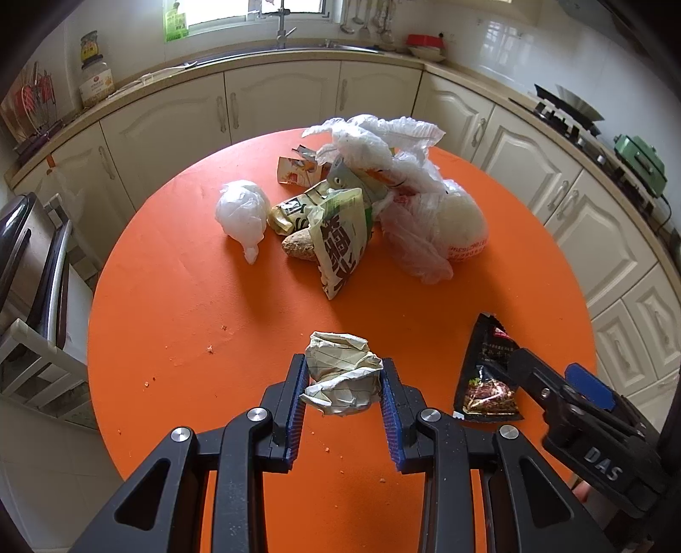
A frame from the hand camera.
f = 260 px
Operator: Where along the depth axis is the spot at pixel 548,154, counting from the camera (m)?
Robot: ~0.589 metres
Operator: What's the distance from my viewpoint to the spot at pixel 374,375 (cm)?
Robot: ~11.1 centimetres
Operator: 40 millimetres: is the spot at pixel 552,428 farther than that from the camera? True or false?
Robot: true
